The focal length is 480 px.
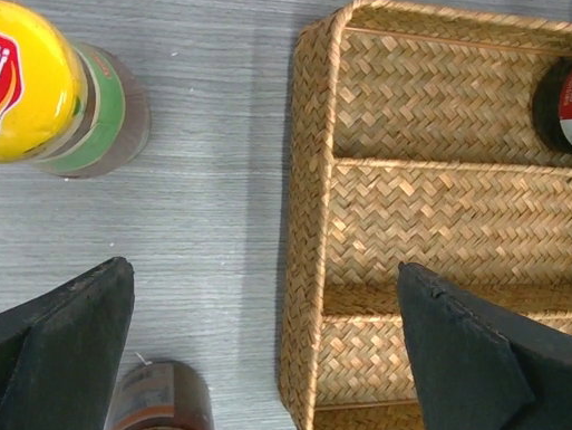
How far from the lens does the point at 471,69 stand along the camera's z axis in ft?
1.053

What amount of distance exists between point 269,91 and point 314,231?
9.6 centimetres

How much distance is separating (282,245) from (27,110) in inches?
8.87

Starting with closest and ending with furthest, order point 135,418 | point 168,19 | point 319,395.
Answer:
point 135,418 → point 168,19 → point 319,395

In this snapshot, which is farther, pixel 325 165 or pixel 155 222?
pixel 155 222

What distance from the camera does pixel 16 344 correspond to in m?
0.081

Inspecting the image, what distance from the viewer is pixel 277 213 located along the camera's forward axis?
1.004 ft

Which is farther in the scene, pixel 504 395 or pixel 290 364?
pixel 290 364

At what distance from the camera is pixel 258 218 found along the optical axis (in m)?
0.303

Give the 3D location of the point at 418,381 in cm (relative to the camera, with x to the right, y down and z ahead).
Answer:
(3.5, 4.4, 12.9)

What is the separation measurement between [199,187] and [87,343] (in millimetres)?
186

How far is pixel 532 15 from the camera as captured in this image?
329mm

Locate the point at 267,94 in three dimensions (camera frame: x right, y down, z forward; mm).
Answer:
(-12, -73, 293)

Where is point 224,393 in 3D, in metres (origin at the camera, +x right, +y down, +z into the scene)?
(-0.040, 0.117, 0.315)

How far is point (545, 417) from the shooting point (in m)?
0.071

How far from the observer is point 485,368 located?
0.090 m

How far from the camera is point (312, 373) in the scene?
0.259 meters

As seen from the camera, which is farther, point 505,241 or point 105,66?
point 505,241

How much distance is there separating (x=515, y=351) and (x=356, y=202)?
237 mm

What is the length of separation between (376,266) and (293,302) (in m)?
0.071

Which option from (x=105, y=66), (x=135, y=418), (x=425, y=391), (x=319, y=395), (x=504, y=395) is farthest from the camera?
(x=319, y=395)

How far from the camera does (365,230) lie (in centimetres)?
32.0

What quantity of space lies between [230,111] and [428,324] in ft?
0.665
